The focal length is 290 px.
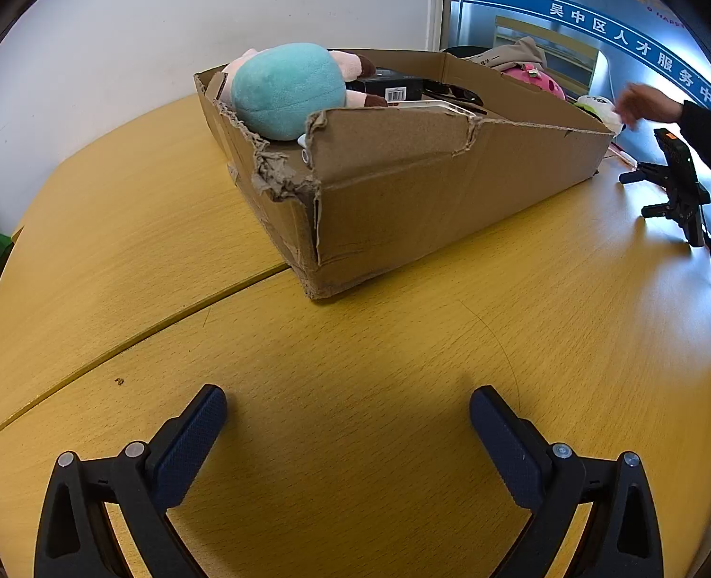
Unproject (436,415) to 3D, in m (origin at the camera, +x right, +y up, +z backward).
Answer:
(0.034, -0.053, -0.110)

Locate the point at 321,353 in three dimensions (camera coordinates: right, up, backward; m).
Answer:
(-0.015, -0.029, -0.128)

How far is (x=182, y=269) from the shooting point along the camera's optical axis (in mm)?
159

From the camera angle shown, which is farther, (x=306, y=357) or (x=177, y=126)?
(x=177, y=126)

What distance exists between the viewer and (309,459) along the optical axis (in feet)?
0.322

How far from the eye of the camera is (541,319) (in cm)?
14.1

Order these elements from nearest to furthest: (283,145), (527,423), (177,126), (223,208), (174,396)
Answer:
(527,423) < (174,396) < (223,208) < (283,145) < (177,126)

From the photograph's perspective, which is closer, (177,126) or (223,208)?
(223,208)

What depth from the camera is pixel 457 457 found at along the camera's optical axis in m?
0.099

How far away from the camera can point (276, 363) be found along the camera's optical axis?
124 millimetres

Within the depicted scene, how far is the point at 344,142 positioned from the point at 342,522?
0.432 ft

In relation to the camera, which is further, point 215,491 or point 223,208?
point 223,208

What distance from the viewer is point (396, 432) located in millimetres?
106

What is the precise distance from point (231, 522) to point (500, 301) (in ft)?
0.557

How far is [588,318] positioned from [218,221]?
0.856 ft

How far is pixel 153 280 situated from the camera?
0.501 feet

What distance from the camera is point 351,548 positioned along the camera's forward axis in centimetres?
7.5

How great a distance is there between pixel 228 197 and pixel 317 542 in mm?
228

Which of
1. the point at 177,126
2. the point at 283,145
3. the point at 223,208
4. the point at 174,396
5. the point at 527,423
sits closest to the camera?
the point at 527,423

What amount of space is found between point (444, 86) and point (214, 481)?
20.39 inches

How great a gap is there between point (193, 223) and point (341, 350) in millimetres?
148

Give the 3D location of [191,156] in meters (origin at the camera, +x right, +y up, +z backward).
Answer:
(-0.185, 0.155, -0.269)

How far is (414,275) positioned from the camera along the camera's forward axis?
0.519ft
